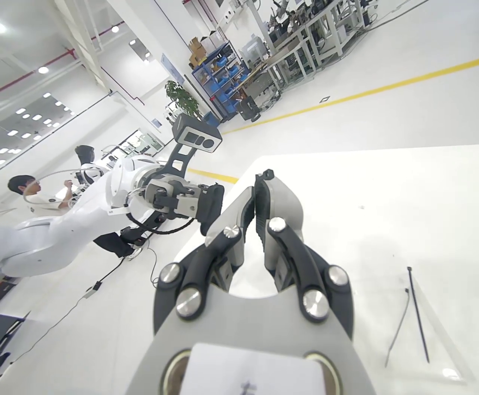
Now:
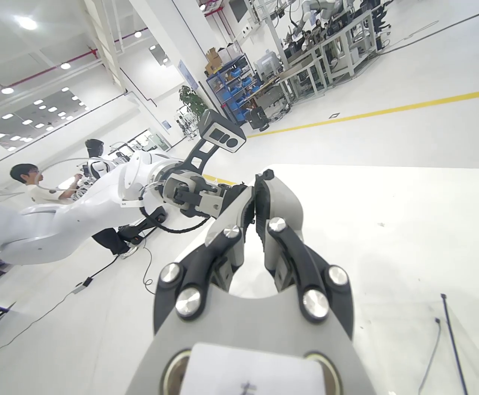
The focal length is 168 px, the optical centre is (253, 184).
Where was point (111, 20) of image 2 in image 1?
[85, 16]
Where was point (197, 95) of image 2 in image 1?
[184, 90]
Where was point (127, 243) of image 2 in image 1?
[130, 245]
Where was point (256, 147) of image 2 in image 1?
[249, 139]
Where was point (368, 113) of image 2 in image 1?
[358, 94]
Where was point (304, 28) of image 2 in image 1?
[288, 8]
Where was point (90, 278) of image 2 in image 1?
[99, 282]
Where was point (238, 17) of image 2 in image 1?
[218, 2]
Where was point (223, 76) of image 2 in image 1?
[209, 67]
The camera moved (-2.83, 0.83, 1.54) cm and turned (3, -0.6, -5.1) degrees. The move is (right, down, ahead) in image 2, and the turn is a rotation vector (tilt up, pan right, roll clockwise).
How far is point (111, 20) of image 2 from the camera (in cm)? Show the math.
Same point in image 1: (85, 16)
Lens distortion: small
Corrected for the turn = (85, 16) rotated by (-3, 0.6, 5.1) degrees = (111, 21)
Disparity in y = 21 − 20 = 1 px, too small to triangulate
Depth by eye ≈ 469.5 cm
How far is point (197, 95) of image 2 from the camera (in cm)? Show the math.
Same point in image 1: (184, 90)
Lens distortion: small
Corrected for the turn = (184, 90) rotated by (-3, 0.6, 5.1) degrees = (196, 96)
Disparity in x = 196 − 197 = -1 px, too small to triangulate
Depth by eye ≈ 503.8 cm
